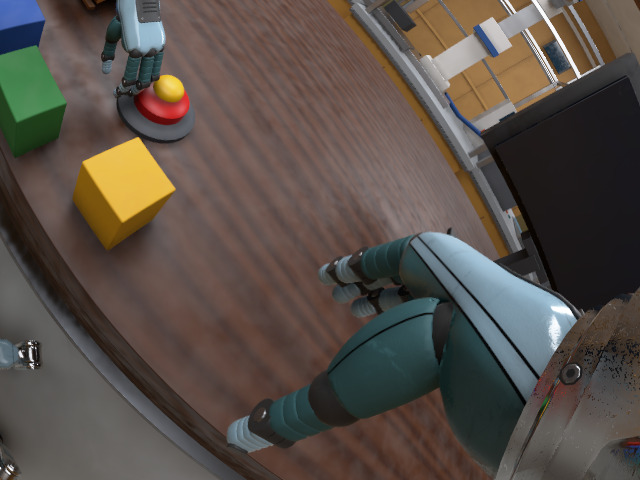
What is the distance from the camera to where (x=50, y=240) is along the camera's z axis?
0.25 meters

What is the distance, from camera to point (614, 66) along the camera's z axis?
524 mm

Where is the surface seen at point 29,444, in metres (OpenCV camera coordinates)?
(-0.796, 0.561, 0.532)

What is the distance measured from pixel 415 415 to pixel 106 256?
571 mm

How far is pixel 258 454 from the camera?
1.037 feet

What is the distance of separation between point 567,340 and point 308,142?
63.6 centimetres

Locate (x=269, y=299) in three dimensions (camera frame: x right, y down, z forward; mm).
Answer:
(-66, 77, 423)

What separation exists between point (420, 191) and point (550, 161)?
1.377ft

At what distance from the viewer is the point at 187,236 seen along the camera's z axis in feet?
1.21

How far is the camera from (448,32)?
497.5 centimetres

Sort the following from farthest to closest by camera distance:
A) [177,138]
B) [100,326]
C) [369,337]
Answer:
[177,138] → [100,326] → [369,337]

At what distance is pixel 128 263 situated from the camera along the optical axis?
0.994ft

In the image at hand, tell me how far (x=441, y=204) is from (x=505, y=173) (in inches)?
13.10

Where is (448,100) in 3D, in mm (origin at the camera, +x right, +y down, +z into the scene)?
(1008, -1094, 2313)

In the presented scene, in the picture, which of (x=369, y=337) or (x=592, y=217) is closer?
(x=369, y=337)

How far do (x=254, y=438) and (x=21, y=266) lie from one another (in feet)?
2.58

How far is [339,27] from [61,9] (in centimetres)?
114.6

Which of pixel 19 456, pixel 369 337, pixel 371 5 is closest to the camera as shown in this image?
pixel 369 337

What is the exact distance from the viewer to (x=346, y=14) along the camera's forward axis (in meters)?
2.09

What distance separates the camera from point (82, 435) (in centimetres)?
66.3

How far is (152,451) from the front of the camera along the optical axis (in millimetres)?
792

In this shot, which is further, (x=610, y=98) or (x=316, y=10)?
(x=316, y=10)

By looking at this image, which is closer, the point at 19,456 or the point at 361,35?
the point at 19,456
